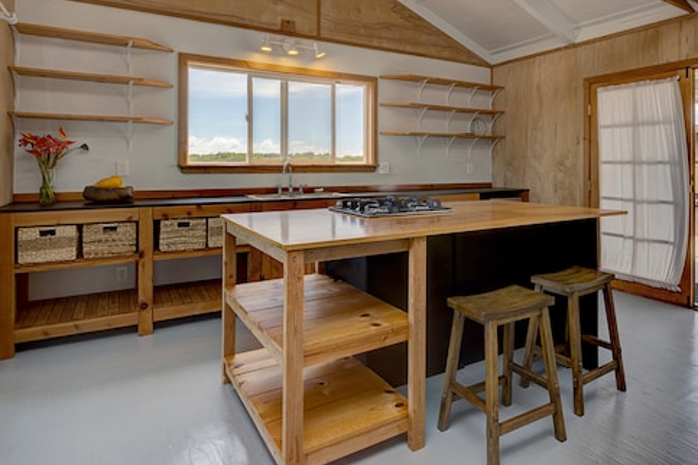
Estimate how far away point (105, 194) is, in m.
3.049
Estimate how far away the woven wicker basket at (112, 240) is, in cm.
294.3
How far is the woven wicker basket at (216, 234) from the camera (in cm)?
327.3
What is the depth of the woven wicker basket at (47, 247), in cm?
277.9
